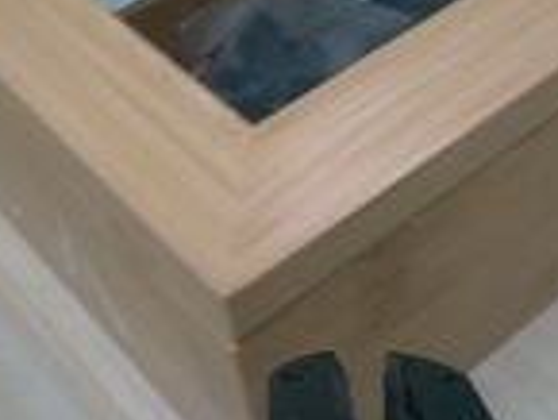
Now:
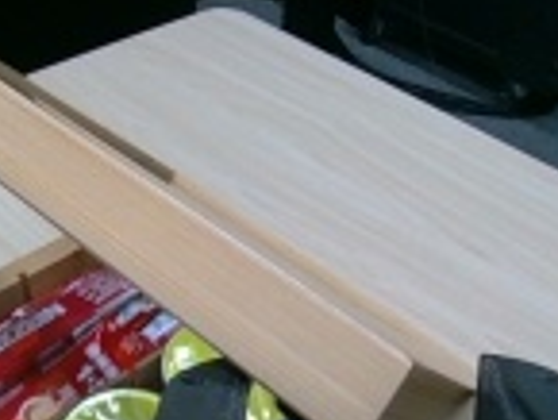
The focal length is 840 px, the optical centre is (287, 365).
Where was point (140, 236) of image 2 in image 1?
out of view
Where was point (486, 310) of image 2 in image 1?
out of view
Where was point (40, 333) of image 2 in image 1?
out of view
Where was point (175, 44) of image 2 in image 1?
out of view
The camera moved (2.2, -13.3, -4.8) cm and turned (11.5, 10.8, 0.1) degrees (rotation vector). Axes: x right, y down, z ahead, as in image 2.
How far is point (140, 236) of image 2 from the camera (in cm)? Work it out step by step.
Same point in image 1: out of view, so can't triangulate
Depth by eye ≈ 10.3 cm
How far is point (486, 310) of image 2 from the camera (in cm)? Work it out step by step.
Same point in image 1: out of view, so can't triangulate
Depth by eye ≈ 45.7 cm
